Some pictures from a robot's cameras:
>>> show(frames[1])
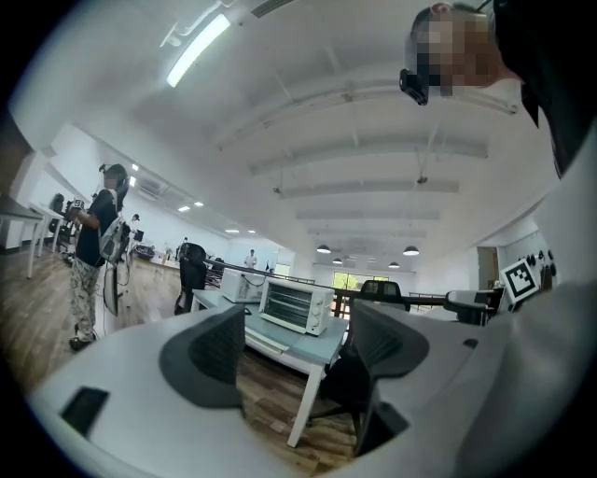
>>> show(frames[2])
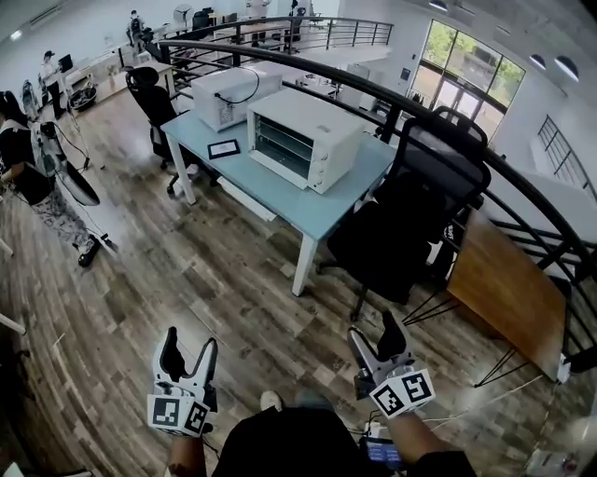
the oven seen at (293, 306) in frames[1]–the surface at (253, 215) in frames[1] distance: 11.7 ft
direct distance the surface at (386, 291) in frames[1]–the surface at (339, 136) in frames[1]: 8.9 ft
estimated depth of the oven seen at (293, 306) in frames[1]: 2.6 ft
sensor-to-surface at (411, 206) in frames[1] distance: 12.2 ft
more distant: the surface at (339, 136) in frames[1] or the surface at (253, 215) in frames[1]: the surface at (253, 215) in frames[1]
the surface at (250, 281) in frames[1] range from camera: 3.6 ft
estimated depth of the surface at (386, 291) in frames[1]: 3.4 ft
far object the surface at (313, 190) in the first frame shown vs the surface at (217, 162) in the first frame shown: the surface at (313, 190) in the first frame shown
